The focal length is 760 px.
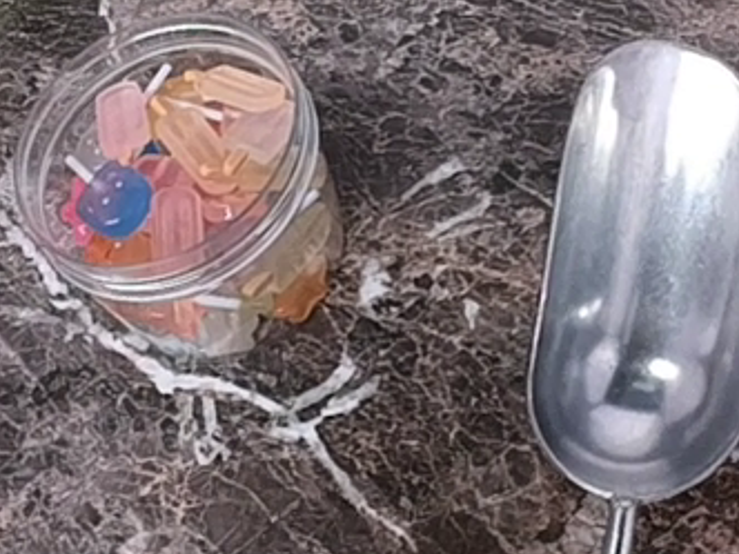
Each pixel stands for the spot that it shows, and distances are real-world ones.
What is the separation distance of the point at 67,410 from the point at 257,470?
6.6 cm

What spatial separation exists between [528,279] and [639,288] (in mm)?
56

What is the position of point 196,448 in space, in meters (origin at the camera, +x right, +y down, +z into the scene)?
(-0.051, 0.051, 0.219)

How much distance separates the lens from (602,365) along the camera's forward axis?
17.8 centimetres

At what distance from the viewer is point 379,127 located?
25.5 cm

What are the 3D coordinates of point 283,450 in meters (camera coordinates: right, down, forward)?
(-0.025, 0.050, 0.216)

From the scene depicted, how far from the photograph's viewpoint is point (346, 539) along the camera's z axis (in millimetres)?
203

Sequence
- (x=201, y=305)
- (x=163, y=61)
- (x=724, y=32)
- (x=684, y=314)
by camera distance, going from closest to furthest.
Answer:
1. (x=684, y=314)
2. (x=201, y=305)
3. (x=163, y=61)
4. (x=724, y=32)

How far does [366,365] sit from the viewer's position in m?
0.223

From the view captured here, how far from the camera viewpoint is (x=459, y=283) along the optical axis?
22.9cm

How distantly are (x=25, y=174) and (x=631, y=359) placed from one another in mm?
165

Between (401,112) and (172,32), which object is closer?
(172,32)

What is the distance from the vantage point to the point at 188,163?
0.197 meters

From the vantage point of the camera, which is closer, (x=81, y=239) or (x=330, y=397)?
(x=81, y=239)

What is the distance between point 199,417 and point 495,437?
0.285 ft

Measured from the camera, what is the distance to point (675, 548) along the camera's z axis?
189 mm

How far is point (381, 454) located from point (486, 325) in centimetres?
4.9

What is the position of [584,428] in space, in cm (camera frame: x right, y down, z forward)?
(5.2, 3.8, 18.2)

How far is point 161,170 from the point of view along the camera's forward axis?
198 millimetres

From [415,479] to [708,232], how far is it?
10.3 cm

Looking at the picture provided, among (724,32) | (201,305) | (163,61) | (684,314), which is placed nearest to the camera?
(684,314)

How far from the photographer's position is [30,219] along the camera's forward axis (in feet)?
0.610

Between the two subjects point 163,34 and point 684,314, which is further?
point 163,34
